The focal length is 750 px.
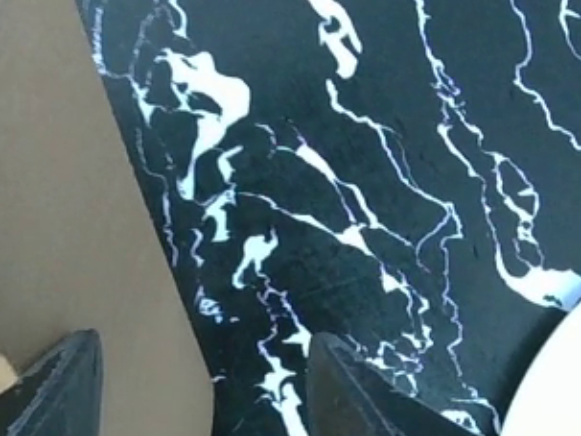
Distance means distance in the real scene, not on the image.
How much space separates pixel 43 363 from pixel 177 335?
0.096 metres

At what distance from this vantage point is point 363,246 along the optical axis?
0.270 metres

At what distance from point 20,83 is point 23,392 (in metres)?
0.049

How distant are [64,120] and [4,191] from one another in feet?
0.075

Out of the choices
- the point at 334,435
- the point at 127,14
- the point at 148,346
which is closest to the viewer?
the point at 334,435

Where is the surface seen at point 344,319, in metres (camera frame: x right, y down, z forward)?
(0.018, 0.036, 0.264)

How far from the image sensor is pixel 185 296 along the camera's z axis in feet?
0.865

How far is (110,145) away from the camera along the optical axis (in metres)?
0.157

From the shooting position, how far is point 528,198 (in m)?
0.276

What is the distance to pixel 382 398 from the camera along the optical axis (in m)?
0.107

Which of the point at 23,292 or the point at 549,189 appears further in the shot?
the point at 549,189

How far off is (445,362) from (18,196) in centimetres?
17.9

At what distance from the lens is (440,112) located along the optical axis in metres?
0.282

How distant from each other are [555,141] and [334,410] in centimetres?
19.4

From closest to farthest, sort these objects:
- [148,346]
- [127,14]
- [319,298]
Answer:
[148,346], [319,298], [127,14]

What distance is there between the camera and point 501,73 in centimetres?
28.6

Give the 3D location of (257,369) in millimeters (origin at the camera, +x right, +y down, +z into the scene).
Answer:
(-12, 53, 259)

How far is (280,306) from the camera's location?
0.866ft

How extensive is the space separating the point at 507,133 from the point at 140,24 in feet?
0.465

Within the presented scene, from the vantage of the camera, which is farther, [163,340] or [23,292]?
[163,340]

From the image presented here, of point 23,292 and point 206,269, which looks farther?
point 206,269

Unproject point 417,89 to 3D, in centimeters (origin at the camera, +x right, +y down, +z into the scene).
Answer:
(4.5, -4.7, 28.4)

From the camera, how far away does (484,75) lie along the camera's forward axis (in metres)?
0.286
